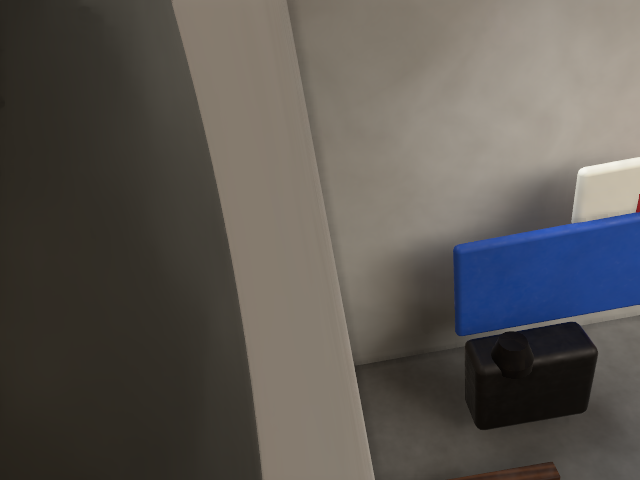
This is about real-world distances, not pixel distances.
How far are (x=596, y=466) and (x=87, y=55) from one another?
2.761 m

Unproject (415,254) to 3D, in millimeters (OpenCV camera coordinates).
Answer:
(499, 76, 2666)

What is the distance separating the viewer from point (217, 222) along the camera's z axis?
48.6 cm

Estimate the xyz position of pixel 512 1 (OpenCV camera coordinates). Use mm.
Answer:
(764, -946, 2022)

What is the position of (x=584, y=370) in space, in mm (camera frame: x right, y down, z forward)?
(1179, 581, 2272)

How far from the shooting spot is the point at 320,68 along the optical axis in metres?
2.104

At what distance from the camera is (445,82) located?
217.9 cm

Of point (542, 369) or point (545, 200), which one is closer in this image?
point (542, 369)

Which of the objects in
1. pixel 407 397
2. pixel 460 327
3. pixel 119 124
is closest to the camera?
pixel 119 124

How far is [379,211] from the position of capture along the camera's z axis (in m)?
2.504

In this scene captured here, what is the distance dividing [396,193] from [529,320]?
2.959 ft

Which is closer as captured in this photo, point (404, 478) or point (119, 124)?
point (119, 124)

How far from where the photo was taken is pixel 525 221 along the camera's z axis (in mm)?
2608

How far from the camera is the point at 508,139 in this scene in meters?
2.349

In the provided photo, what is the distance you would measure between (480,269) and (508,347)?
356mm

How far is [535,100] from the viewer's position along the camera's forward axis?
225.6cm

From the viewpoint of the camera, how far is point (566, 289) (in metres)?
2.402

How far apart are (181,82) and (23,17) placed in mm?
248

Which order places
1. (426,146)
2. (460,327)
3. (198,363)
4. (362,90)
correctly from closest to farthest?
(198,363)
(362,90)
(426,146)
(460,327)

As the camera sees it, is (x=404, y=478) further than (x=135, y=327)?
Yes

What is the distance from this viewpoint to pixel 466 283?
7.649 feet

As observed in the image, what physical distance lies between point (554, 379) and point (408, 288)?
0.839m

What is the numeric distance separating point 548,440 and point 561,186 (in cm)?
124.6
